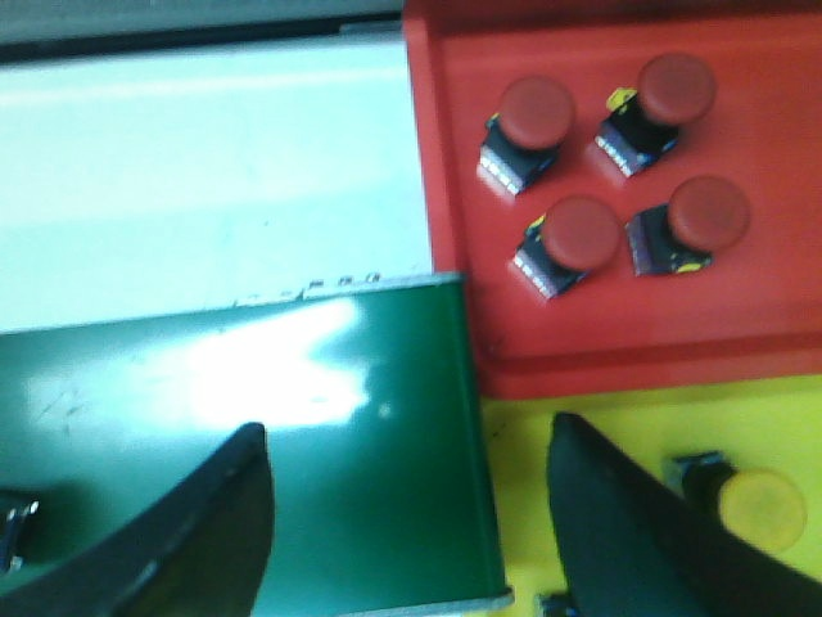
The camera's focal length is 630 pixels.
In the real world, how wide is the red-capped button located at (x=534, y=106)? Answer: I'd estimate 3.5 cm.
